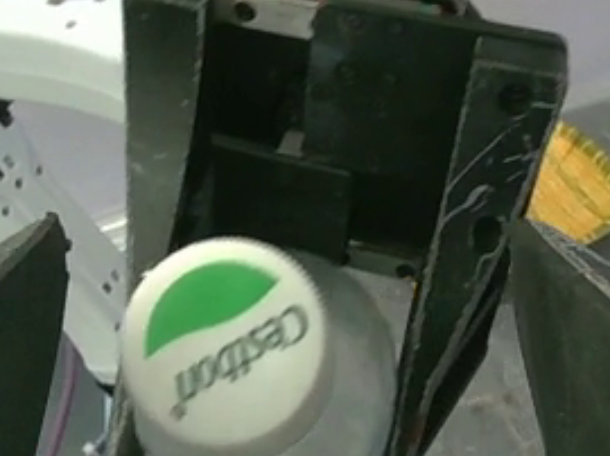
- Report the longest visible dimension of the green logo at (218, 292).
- Roughly 0.7 in.
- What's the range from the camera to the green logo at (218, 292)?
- About 5.2 in from the camera.
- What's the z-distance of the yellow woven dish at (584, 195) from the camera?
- It's roughly 30.6 in from the lens.
